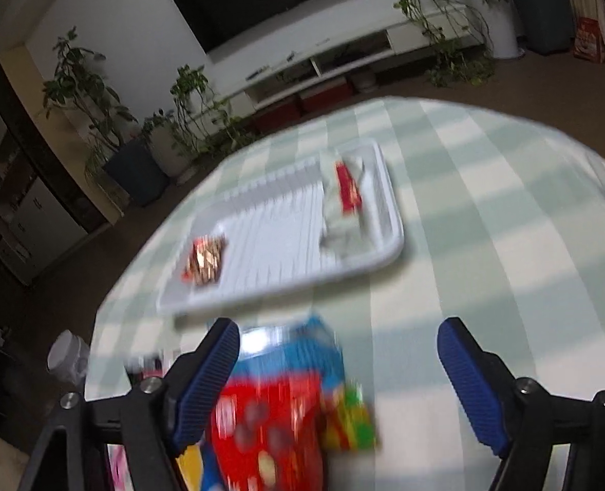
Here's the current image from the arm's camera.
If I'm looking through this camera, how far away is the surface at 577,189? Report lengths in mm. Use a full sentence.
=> Looking through the camera, the surface at 577,189 is about 196 millimeters away.
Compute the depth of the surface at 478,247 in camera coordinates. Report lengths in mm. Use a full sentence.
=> From the viewpoint of this photo, the surface at 478,247 is 223 millimeters away.
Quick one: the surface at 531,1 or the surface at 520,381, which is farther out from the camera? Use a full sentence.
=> Of the pair the surface at 520,381 and the surface at 531,1, the one farther out is the surface at 531,1.
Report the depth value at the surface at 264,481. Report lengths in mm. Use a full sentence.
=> From where the picture was taken, the surface at 264,481 is about 133 millimeters away.
